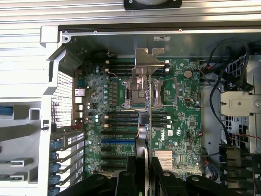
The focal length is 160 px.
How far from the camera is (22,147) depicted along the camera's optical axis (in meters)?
0.43

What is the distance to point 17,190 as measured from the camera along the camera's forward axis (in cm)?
42.5

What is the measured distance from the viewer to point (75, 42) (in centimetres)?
29.0

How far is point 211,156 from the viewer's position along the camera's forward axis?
0.38 metres

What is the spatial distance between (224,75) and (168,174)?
0.35 meters

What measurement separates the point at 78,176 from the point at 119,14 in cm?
43.2

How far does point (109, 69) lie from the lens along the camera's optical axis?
403 mm

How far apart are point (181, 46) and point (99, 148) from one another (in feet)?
0.99

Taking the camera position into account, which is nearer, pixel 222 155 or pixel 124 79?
pixel 222 155

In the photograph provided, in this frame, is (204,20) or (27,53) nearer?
(204,20)

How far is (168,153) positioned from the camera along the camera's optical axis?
0.38m

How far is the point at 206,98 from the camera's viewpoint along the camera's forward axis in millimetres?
393

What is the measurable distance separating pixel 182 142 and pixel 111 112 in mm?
186

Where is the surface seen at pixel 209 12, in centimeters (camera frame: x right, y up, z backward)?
(21.0, 23.1, -42.1)

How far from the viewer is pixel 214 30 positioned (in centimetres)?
24.9

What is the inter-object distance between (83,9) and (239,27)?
1.316ft

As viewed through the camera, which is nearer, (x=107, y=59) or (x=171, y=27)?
(x=171, y=27)

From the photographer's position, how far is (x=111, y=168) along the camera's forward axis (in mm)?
390

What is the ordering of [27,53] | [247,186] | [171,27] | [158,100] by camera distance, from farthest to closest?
1. [27,53]
2. [158,100]
3. [247,186]
4. [171,27]

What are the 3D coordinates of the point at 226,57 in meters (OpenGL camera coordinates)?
(0.228, 0.099, -0.376)

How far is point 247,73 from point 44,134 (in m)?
0.38

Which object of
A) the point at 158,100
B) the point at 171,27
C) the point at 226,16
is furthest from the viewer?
the point at 226,16

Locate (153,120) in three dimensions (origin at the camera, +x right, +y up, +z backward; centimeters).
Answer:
(5.6, -4.9, -39.0)
